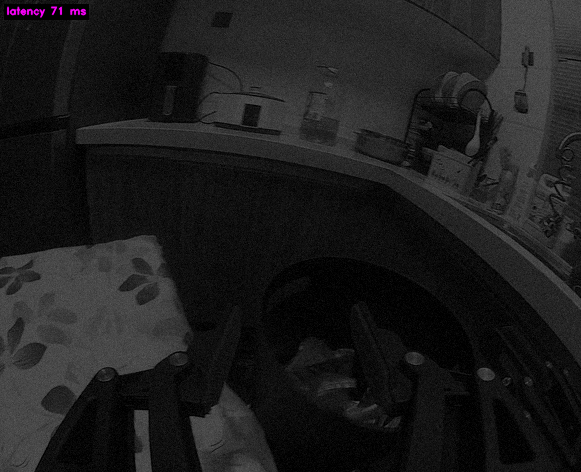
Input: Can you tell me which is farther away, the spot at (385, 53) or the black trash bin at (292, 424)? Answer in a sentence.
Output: My answer is the spot at (385, 53).
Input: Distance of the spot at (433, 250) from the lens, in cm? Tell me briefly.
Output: Close to 50.4 centimetres.
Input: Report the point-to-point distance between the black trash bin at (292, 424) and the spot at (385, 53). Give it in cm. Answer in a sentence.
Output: They're about 146.1 centimetres apart.
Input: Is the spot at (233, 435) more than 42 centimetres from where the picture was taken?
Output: no
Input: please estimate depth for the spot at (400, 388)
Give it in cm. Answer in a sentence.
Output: That's 6.2 centimetres.
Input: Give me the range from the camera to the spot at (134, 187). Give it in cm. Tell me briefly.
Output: Around 66.9 centimetres.
